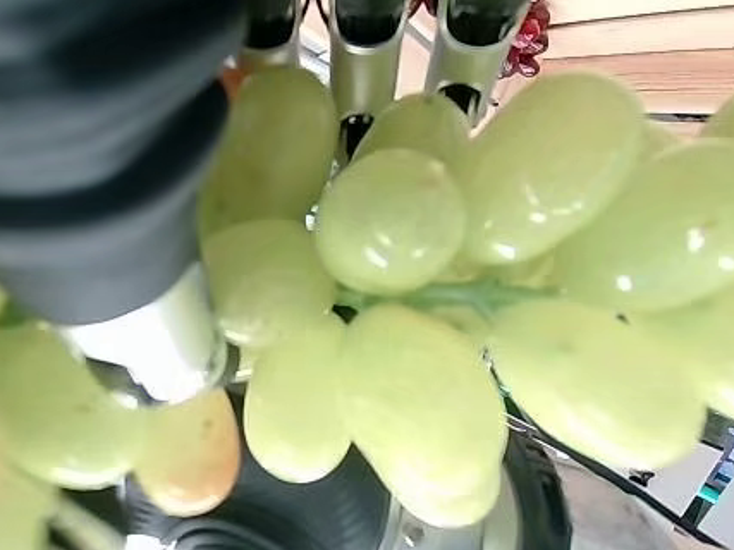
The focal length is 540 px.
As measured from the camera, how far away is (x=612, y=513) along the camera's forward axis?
0.632 feet

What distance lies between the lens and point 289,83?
0.12m

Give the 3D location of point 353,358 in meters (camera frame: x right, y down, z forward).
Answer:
(-0.003, 0.016, 0.101)

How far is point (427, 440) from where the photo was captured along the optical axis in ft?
0.31

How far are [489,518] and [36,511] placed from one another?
13.8 cm

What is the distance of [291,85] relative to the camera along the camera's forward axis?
115mm

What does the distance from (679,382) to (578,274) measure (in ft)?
0.08

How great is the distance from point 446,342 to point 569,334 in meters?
0.02

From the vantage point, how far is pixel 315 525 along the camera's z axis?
0.563ft

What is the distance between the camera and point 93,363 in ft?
0.24

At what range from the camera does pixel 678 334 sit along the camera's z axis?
10.3 cm

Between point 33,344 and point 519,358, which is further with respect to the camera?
point 519,358

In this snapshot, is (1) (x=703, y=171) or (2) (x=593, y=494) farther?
(2) (x=593, y=494)

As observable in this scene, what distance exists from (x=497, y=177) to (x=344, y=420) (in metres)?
0.05

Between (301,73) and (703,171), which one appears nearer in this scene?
(703,171)

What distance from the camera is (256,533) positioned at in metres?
0.17

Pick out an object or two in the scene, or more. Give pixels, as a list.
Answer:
- grapes (444, 231)

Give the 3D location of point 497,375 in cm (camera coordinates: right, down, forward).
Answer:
(2.4, 1.9, 10.8)
